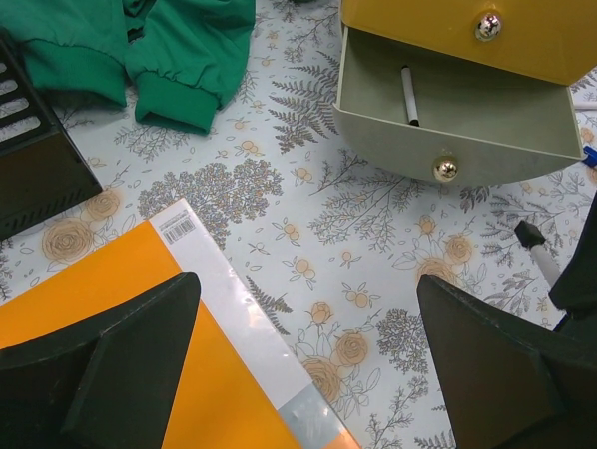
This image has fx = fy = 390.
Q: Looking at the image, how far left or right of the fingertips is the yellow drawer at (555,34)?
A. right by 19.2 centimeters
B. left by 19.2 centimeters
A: A
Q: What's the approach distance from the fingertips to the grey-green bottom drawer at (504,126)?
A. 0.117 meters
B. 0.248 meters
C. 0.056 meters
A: B
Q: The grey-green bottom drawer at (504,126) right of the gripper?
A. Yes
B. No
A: A
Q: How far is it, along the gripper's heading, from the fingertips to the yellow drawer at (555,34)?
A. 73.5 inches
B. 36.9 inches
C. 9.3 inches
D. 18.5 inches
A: C
